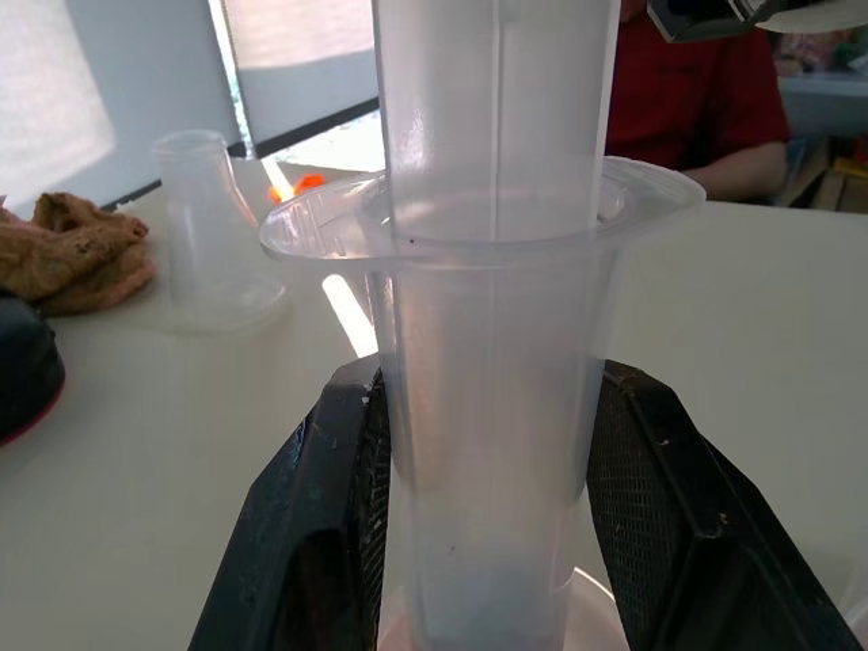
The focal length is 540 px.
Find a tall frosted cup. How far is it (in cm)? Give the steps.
Pixel: (205, 229)
Edge pixels: (211, 130), (229, 330)
Apparent size = √((229 − 211)² + (330 − 130)²) = 201 px
Physical size ≈ 14.5 cm
Distance from the camera = focal length × physical size ÷ apparent size = 540 × 14.5 ÷ 201 = 39.0 cm
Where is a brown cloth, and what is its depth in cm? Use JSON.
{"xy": [82, 252], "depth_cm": 42.3}
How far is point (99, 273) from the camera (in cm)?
43.9
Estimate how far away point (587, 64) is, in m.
0.063
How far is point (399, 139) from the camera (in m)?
0.069
